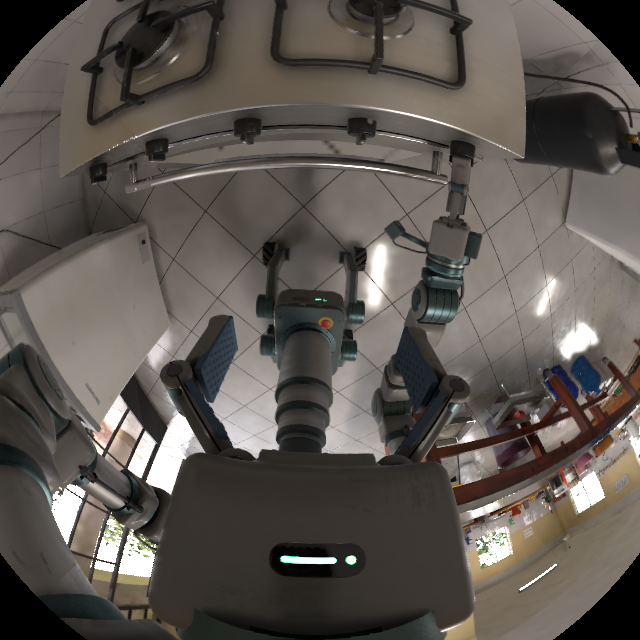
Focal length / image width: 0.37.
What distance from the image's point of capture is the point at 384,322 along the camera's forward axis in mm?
1260

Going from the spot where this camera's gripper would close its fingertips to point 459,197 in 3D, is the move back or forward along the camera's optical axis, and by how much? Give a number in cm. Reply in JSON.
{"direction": "forward", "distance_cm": 11.6}

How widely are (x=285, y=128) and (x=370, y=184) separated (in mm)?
736

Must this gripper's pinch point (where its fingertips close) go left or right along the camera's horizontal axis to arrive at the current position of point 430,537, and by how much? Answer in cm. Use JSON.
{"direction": "right", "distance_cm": 2.5}

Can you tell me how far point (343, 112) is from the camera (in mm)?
199

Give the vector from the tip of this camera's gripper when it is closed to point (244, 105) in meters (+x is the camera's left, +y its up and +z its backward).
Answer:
(0.080, 0.241, -0.038)

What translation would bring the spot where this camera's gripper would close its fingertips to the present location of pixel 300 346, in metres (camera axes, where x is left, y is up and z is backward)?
(0.058, -0.070, -0.577)

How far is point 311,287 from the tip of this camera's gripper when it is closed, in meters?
1.034

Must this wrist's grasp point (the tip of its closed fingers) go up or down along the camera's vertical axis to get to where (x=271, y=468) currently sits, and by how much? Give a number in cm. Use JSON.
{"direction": "down", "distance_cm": 2.5}

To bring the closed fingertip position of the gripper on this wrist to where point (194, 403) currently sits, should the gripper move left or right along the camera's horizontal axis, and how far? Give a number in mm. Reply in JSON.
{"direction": "left", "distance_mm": 45}

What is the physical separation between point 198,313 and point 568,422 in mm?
5899

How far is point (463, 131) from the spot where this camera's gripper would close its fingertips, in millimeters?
287

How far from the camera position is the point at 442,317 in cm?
34.0

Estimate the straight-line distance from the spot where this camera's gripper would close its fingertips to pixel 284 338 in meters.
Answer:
0.694

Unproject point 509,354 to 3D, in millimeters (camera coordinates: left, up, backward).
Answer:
(-1442, -263, -1403)

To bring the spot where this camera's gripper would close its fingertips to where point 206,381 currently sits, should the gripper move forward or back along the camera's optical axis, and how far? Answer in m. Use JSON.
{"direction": "back", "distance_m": 0.040}

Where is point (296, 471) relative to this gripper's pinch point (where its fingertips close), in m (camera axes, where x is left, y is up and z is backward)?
(0.004, -0.026, 0.088)

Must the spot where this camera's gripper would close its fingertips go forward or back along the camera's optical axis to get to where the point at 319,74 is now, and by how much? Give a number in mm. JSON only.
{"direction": "forward", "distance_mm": 19}

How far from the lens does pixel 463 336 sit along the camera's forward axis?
51.54 inches

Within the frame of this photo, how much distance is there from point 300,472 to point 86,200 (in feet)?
5.834
